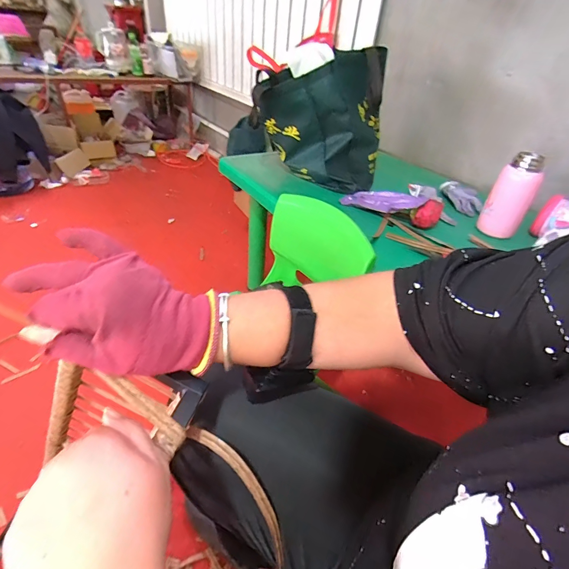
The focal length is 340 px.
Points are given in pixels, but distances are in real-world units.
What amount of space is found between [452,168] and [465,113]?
151 mm

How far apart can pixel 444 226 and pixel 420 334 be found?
1.739 ft

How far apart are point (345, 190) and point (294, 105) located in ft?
0.753

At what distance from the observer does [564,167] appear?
28.17 inches

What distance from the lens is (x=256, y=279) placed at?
1178mm

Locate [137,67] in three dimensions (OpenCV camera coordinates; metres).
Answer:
(-0.929, -1.372, 2.132)

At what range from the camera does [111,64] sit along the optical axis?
217.6cm

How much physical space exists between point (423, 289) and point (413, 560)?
0.620 ft

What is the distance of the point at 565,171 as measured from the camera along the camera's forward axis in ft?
2.354

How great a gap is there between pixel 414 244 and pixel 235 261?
830 mm

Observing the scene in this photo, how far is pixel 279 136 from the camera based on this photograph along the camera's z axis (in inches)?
33.55

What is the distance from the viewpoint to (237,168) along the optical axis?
0.963 meters

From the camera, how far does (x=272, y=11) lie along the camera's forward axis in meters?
1.470

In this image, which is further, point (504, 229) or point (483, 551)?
point (504, 229)

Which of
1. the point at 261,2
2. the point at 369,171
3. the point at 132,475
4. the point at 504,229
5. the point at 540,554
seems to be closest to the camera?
the point at 540,554

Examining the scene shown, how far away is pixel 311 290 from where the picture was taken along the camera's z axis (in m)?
0.310

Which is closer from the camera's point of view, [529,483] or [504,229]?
[529,483]

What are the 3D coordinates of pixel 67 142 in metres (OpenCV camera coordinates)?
(-1.264, -0.823, 1.965)

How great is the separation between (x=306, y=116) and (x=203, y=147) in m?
1.627

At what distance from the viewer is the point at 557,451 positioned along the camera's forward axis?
157 millimetres

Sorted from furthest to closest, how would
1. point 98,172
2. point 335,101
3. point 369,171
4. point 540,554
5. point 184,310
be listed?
point 98,172 > point 369,171 > point 335,101 > point 184,310 > point 540,554

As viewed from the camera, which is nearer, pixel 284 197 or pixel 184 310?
pixel 184 310

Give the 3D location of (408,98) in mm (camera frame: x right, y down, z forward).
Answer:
(341, -511, 929)
